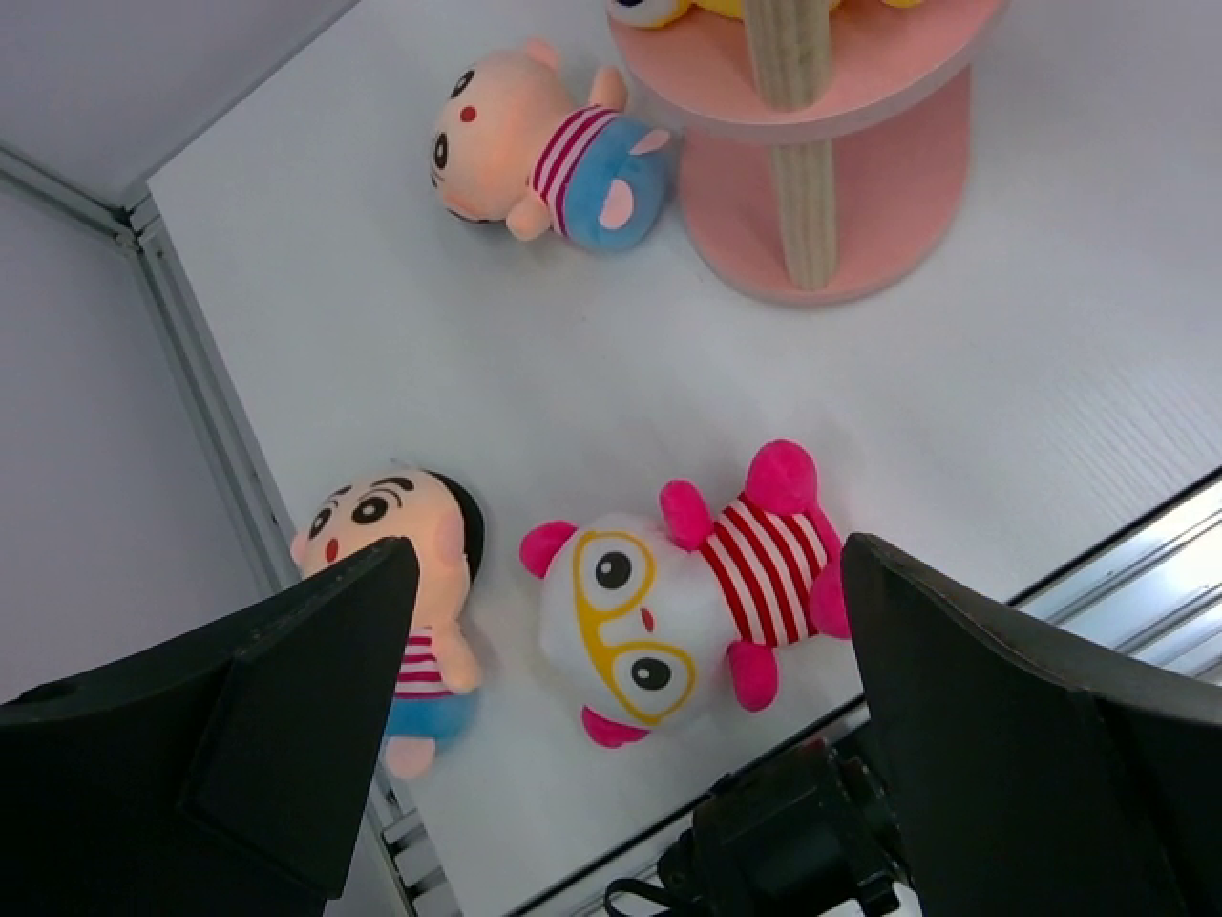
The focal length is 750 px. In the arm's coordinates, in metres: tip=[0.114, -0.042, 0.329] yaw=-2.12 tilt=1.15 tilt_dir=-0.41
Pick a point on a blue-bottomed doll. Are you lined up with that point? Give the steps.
Blue-bottomed doll: pixel (545, 163)
Going straight down, the gripper lands at: (780, 619)
Error right in the image ≈ -0.130 m
Error up in the image ≈ 0.290 m
Image right, in the arm's axes = (cos(yaw), sin(yaw)) = (cos(-2.12), sin(-2.12)) = (-0.522, -0.853)
Image up, in the arm's axes = (-sin(yaw), cos(yaw)) = (0.853, -0.522)
Move = error right × image right + error up × image up = -0.130 × (-0.522, -0.853) + 0.290 × (0.853, -0.522) = (0.315, -0.040) m
Target = tip + move = (0.114, -0.042) + (0.315, -0.040) = (0.429, -0.082) m
Length of the move = √(0.315² + (-0.040)²) = 0.318 m
Lined up (within 0.02 m)? 0.318 ≥ 0.02, so no
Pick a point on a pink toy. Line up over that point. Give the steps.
Pink toy: pixel (667, 602)
Going straight down, the gripper lands at: (780, 619)
Error right in the image ≈ -0.052 m
Error up in the image ≈ 0.008 m
Image right, in the arm's axes = (cos(yaw), sin(yaw)) = (cos(-2.12), sin(-2.12)) = (-0.522, -0.853)
Image up, in the arm's axes = (-sin(yaw), cos(yaw)) = (0.853, -0.522)
Move = error right × image right + error up × image up = -0.052 × (-0.522, -0.853) + 0.008 × (0.853, -0.522) = (0.034, 0.040) m
Target = tip + move = (0.114, -0.042) + (0.034, 0.040) = (0.148, -0.002) m
Length of the move = √(0.034² + 0.040²) = 0.052 m
Lined up to begin with (within 0.02 m)? 0.052 ≥ 0.02, so no
